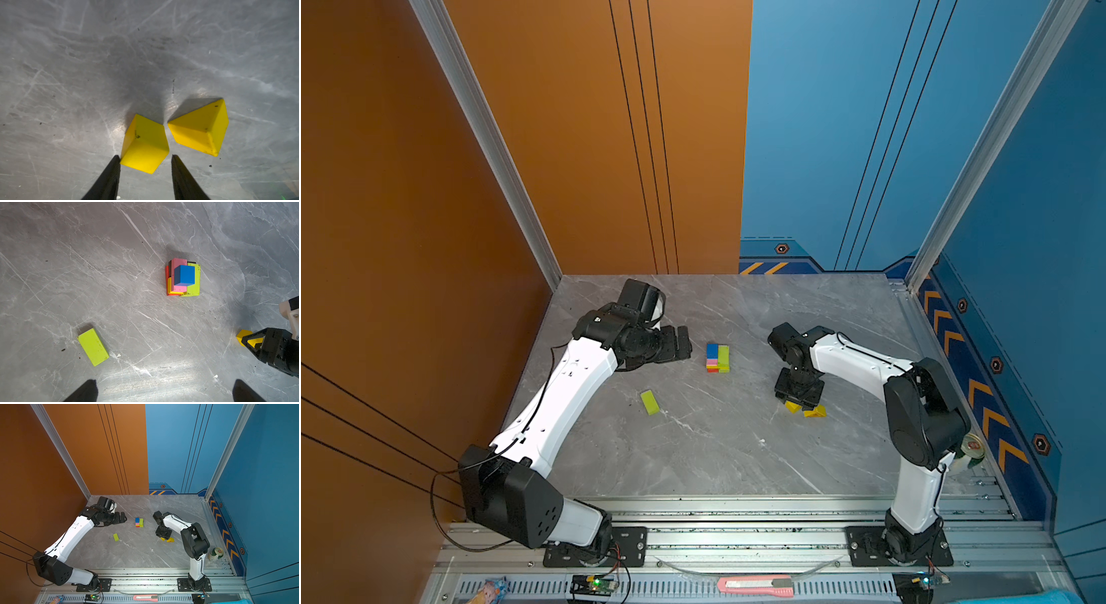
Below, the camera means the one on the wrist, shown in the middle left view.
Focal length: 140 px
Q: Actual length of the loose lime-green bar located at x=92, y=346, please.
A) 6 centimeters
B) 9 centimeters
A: A
